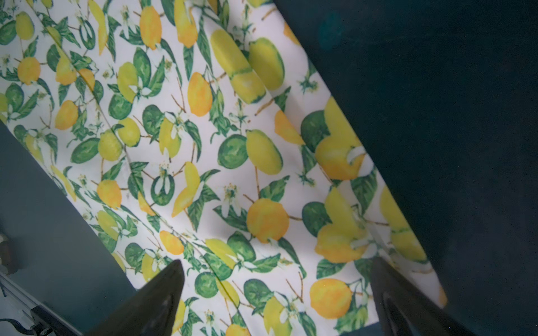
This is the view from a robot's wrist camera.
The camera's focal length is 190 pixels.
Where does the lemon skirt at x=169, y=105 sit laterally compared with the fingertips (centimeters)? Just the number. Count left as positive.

+6.8

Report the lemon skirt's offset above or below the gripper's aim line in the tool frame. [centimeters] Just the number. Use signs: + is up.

+6.3

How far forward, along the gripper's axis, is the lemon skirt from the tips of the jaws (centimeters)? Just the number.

6.6

